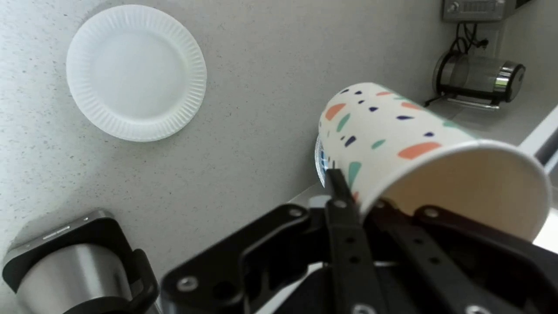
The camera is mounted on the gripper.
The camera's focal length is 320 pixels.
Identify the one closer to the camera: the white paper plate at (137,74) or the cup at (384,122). Going with the cup.
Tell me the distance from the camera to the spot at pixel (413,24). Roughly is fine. 40 inches, roughly.
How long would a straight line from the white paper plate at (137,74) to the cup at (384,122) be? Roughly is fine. It comes to 20 inches.
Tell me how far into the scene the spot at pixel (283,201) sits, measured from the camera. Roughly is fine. Estimated at 36 inches.
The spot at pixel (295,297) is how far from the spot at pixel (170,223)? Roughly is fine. I get 26 inches.
